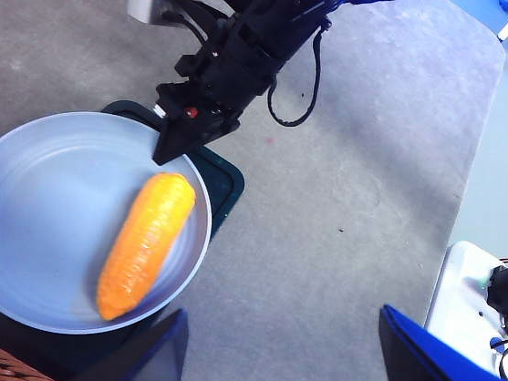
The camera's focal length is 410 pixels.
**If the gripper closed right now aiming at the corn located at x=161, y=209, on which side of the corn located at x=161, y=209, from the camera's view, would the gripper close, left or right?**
right

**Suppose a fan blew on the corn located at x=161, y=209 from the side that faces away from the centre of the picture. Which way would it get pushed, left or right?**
right

